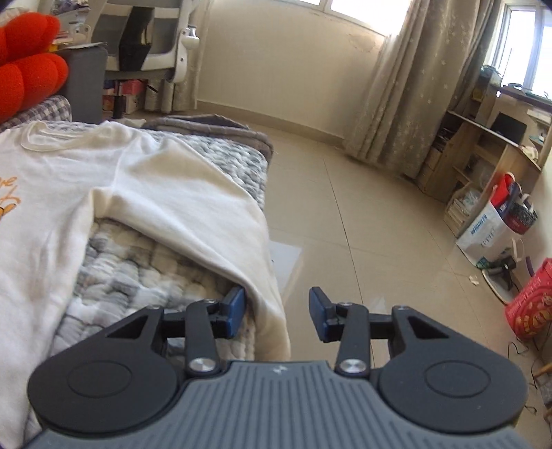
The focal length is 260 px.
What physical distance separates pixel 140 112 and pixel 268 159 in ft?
5.425

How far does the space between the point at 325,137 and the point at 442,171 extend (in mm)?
1010

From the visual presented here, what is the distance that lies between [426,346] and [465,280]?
50.99 inches

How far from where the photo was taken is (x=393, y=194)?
1572 millimetres

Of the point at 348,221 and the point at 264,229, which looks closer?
the point at 264,229

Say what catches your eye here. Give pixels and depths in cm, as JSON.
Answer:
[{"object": "grey blanket", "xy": [214, 127], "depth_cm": 41.7}, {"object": "wooden shelf desk", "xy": [483, 152], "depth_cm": 142.9}]

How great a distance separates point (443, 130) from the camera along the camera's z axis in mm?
1626

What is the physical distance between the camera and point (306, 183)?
1305 mm

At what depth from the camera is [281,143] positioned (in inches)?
67.21

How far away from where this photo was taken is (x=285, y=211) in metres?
1.031

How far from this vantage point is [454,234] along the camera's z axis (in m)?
1.364

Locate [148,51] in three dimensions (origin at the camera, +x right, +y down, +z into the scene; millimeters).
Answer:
(-470, -643, 679)

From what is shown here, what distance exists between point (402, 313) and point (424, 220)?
1575 millimetres

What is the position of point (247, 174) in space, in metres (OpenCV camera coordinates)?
(-0.035, -0.063, 0.291)

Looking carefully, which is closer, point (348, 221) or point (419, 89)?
point (348, 221)

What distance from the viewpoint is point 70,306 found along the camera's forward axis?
3.93 inches

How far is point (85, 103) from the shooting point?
1.783ft

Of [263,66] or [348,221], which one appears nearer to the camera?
[348,221]
